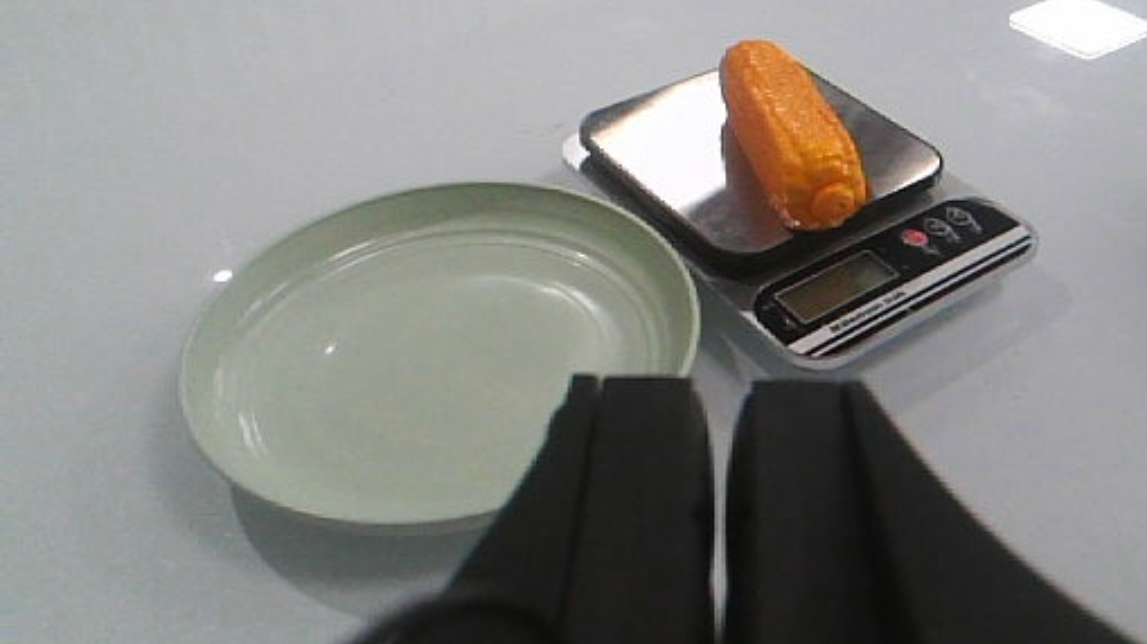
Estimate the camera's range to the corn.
459 mm
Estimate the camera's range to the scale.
463 mm
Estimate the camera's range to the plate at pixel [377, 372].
442 mm
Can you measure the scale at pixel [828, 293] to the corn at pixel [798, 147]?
63 mm
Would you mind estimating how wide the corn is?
42 mm
